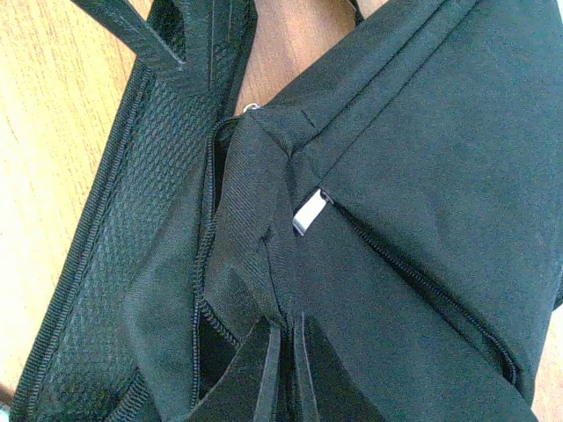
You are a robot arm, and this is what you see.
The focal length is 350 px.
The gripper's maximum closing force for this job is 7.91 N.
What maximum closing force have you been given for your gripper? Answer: The maximum closing force is 7.91 N.
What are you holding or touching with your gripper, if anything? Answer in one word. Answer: Fabric
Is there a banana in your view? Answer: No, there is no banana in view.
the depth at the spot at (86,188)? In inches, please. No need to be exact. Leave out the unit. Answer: 8
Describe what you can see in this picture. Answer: A black fabric item that looks like a bag, with zippers, a silvery zipper pull and a mesh panel, lies on a light wooden surface.
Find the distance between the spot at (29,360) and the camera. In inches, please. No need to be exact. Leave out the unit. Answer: 7
